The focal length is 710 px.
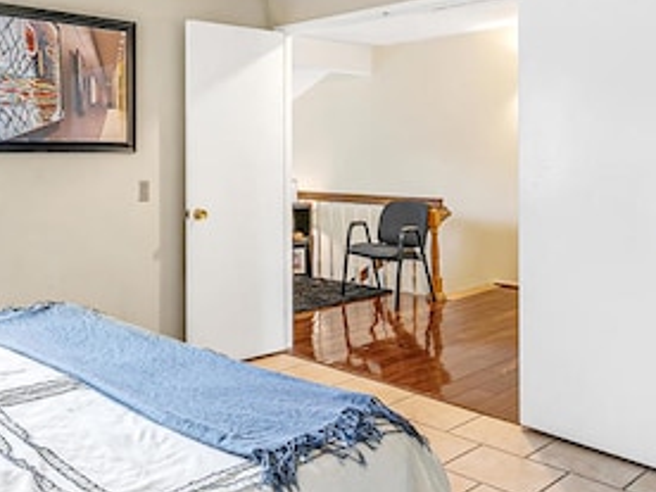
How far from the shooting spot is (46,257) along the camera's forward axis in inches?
129

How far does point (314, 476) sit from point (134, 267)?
8.16 ft

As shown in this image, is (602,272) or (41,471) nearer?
(41,471)

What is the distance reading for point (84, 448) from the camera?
1446 millimetres

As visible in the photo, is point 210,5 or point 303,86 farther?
point 303,86

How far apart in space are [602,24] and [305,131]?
5.27 m

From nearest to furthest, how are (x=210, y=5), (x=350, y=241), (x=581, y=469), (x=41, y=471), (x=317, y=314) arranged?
1. (x=41, y=471)
2. (x=581, y=469)
3. (x=210, y=5)
4. (x=317, y=314)
5. (x=350, y=241)

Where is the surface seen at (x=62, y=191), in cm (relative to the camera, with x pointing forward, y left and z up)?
(332, 131, 26)

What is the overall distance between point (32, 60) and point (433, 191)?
4776 mm

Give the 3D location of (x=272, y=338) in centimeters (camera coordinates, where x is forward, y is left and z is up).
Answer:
(435, 36, -54)

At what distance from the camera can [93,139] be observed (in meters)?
3.40

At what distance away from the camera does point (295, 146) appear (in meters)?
8.20

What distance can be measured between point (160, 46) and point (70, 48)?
0.61m

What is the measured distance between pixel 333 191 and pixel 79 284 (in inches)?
188

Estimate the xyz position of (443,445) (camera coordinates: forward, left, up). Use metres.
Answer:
(3.27, -0.43, -0.81)

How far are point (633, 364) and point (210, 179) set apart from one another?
210cm

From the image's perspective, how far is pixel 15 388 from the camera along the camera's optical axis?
1.72 meters

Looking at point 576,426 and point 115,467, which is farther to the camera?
point 576,426

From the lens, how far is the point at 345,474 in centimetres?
152

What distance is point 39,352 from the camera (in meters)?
1.99

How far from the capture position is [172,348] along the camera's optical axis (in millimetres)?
2141

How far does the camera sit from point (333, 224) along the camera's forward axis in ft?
21.7

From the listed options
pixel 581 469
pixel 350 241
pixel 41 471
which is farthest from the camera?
pixel 350 241
